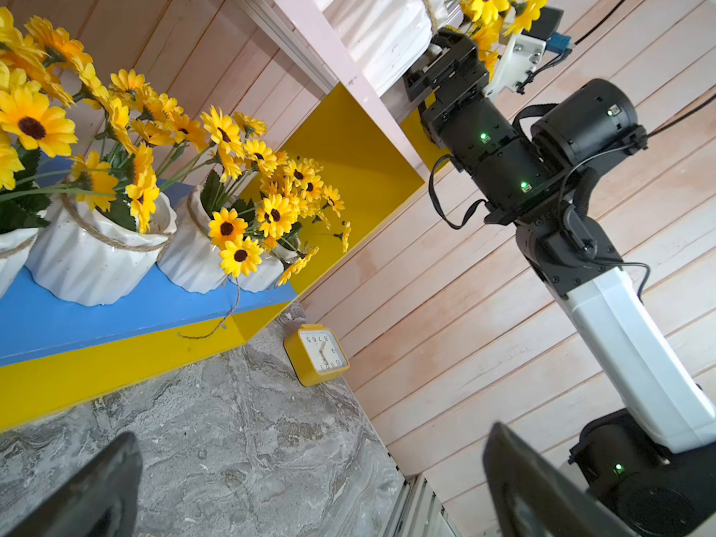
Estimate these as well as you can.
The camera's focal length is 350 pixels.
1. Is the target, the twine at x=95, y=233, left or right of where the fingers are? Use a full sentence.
For alignment with the twine at x=95, y=233, the direction of travel is left.
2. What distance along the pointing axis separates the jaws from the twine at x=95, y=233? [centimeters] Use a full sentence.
The gripper's remaining advance to be level with the twine at x=95, y=233 is 15.7 centimeters.
